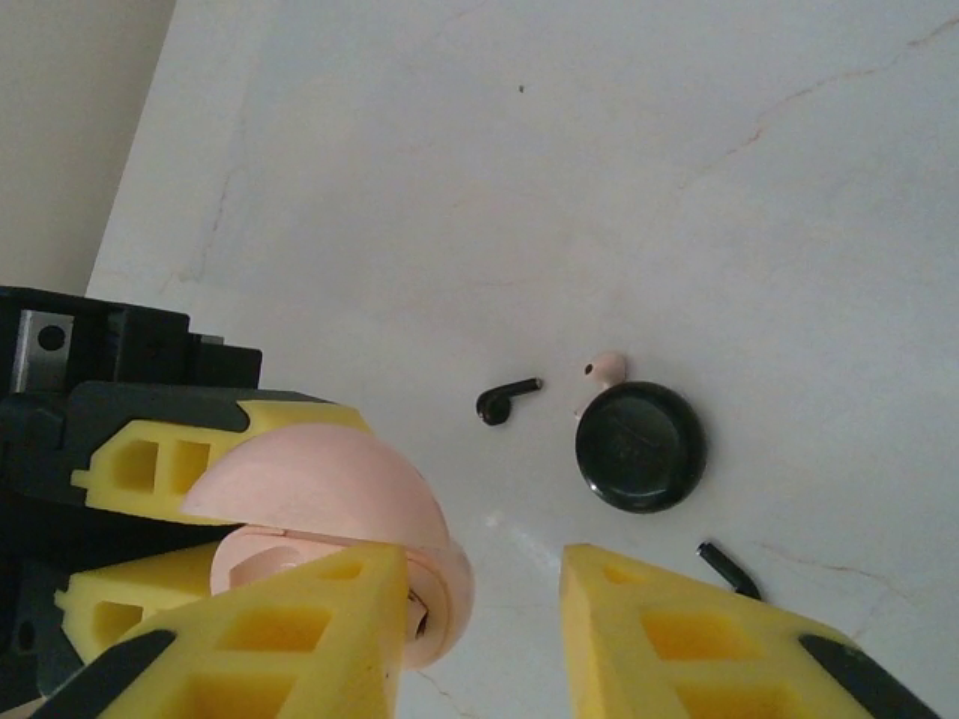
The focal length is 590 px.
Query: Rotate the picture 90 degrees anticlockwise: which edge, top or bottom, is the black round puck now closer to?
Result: Top.
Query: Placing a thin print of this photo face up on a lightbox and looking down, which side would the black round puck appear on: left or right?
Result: Right.
